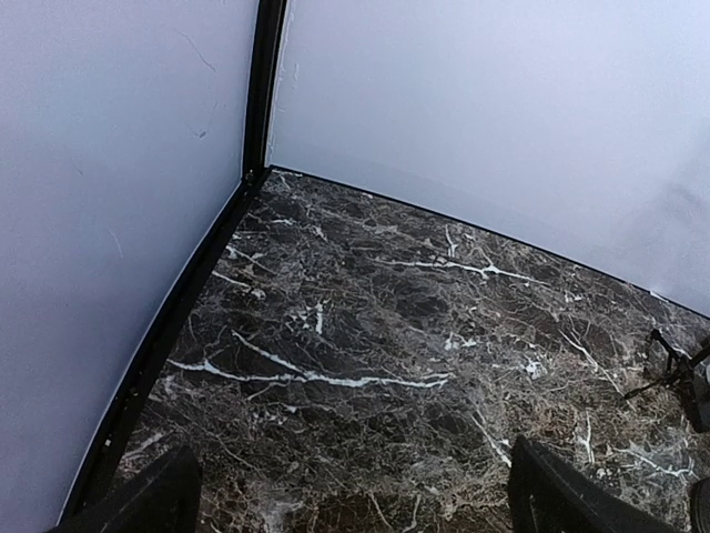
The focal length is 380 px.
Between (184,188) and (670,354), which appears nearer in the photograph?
(184,188)

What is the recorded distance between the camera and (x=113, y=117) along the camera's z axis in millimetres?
230

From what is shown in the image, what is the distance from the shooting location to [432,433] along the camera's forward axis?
1.112ft

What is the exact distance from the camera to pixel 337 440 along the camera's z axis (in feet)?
1.04

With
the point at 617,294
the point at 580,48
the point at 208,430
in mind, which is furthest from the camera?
the point at 617,294

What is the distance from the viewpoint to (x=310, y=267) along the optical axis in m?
0.45

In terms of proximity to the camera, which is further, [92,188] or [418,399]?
[418,399]

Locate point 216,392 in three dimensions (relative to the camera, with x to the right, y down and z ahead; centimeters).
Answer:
(-11.8, 11.4, 32.2)

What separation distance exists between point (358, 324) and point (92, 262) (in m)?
0.27

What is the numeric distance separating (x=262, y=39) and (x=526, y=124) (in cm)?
38.7

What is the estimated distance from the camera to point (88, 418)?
27.5 centimetres

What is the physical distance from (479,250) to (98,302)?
19.55 inches

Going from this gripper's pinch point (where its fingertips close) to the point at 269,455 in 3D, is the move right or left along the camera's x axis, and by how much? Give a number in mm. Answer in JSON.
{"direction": "left", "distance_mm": 68}

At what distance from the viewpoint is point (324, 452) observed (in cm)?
30.7

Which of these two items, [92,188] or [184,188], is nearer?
[92,188]

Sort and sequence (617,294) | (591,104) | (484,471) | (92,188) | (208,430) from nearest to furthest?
(92,188) < (208,430) < (484,471) < (591,104) < (617,294)

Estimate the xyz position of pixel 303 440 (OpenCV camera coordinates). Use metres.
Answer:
(-0.037, 0.151, 0.310)

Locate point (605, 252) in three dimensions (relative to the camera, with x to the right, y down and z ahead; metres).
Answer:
(0.480, -0.028, 0.593)

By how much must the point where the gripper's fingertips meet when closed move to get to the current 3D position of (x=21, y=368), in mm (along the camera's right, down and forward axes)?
(-219, 13, 91)

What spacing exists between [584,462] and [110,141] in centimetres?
55.9

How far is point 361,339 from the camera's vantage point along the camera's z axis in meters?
0.40

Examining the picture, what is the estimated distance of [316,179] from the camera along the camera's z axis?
57.6 cm

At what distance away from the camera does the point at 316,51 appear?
46.8 centimetres

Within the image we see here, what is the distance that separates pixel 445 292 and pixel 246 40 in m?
0.41

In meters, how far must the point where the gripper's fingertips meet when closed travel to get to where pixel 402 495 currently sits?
0.25

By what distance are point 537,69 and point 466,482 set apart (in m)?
0.50

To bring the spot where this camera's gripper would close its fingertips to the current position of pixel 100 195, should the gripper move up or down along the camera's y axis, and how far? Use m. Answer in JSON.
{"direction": "up", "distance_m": 0.109}
